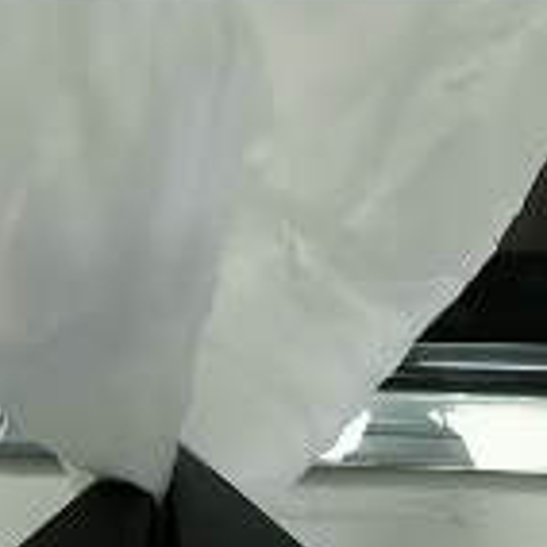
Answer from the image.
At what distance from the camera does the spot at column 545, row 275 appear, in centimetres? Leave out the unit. 38.1
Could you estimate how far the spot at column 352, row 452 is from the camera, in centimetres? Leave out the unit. 40.8
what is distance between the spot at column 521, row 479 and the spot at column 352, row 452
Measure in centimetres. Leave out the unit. 7.6
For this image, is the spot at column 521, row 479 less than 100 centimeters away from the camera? Yes
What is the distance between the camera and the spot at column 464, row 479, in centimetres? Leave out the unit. 41.2
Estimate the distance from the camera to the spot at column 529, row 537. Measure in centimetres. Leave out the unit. 42.2
